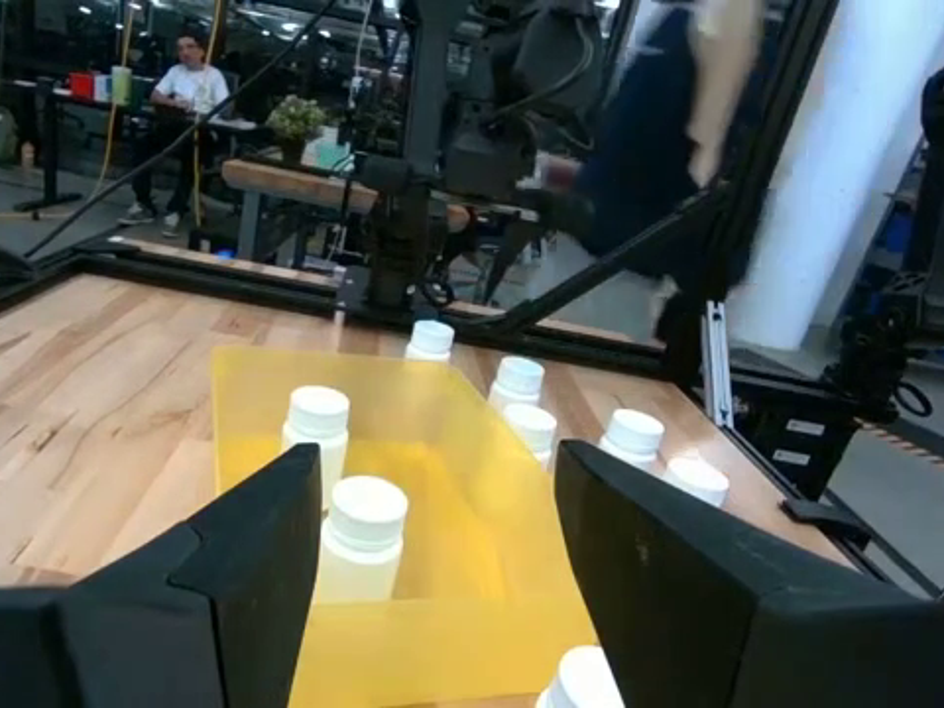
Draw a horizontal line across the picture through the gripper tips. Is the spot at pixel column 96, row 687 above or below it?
below
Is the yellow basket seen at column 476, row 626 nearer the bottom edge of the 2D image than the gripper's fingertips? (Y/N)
Y
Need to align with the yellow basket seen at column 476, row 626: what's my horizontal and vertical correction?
2.6 cm to the right and 13.7 cm down
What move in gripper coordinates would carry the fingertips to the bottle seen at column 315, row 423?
5.3 cm to the left, 10.3 cm down and 23.4 cm forward
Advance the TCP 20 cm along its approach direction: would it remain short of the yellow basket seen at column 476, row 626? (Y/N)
N
